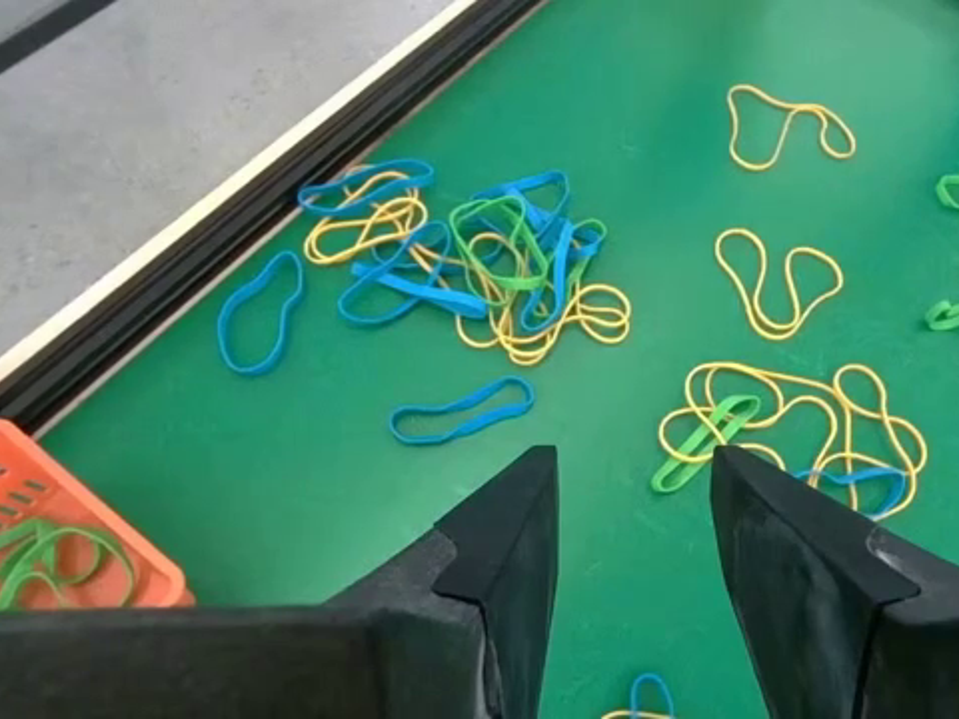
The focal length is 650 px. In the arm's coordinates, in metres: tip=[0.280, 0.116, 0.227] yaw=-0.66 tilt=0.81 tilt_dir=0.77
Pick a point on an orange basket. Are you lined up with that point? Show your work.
Orange basket: at (2, 486)
Where the gripper would land if it went straight down: (530, 607)
Offset right in the picture ≈ -0.234 m
Offset up in the picture ≈ 0.044 m
Picture right, in the arm's axes = (cos(yaw), sin(yaw)) = (cos(-0.66), sin(-0.66)) = (0.790, -0.613)
Picture up, in the arm's axes = (-sin(yaw), cos(yaw)) = (0.613, 0.790)
Move = offset right × picture right + offset up × picture up = -0.234 × (0.790, -0.613) + 0.044 × (0.613, 0.790) = (-0.158, 0.178) m
Goal = tip + move = (0.280, 0.116) + (-0.158, 0.178) = (0.122, 0.294) m
Length of the move = √((-0.158)² + 0.178²) = 0.238 m
Lined up (within 0.02 m)? 0.238 ≥ 0.02, so no
